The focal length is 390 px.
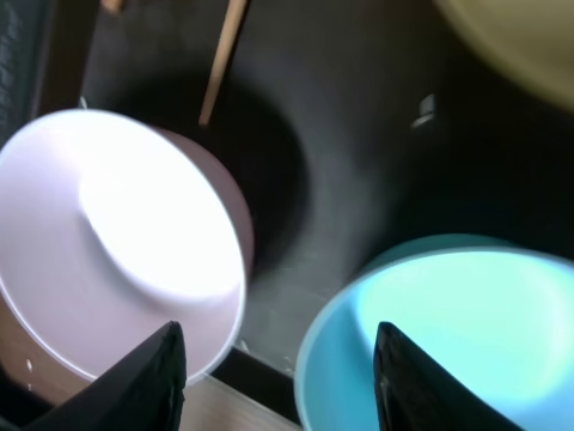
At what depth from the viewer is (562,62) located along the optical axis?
0.138m

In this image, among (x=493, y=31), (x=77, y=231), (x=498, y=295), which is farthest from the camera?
(x=77, y=231)

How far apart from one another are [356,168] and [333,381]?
91 mm

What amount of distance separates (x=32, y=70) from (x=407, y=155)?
6.67 inches

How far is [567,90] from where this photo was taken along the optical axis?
13.7cm

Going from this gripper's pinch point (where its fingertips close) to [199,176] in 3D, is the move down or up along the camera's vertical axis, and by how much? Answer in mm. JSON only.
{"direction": "up", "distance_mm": 48}

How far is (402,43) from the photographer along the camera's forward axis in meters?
0.148

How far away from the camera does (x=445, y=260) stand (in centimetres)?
16.1

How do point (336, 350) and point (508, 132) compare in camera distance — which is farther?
point (336, 350)

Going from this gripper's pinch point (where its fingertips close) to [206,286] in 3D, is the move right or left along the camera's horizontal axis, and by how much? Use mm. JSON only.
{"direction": "left", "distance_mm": 38}

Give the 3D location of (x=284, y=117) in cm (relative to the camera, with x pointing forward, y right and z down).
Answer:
(16.5, -0.1, -4.1)

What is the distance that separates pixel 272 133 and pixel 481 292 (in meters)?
0.111

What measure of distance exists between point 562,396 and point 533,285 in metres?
0.053

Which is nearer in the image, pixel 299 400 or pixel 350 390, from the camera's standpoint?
pixel 299 400

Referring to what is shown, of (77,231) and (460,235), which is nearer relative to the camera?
(460,235)

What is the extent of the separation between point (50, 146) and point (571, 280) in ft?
0.680

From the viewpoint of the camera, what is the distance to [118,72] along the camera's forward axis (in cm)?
17.5

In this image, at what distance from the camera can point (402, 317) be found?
17.6cm

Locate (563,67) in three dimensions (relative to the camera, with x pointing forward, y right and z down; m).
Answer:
(0.138, 0.097, -0.052)

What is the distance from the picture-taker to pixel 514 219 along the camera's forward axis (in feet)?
0.514

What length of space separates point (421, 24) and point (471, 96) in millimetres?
33

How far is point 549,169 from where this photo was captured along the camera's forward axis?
0.149 meters

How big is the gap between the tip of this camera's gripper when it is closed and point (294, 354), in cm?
10.7

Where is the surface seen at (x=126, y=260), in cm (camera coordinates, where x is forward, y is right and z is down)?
(20.2, -8.5, 2.4)

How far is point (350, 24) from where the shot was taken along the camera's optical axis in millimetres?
150

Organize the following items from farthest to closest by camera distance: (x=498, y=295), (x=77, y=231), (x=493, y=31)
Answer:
(x=77, y=231) > (x=498, y=295) > (x=493, y=31)

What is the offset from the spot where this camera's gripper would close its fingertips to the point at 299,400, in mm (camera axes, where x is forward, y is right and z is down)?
(56, 8, 37)
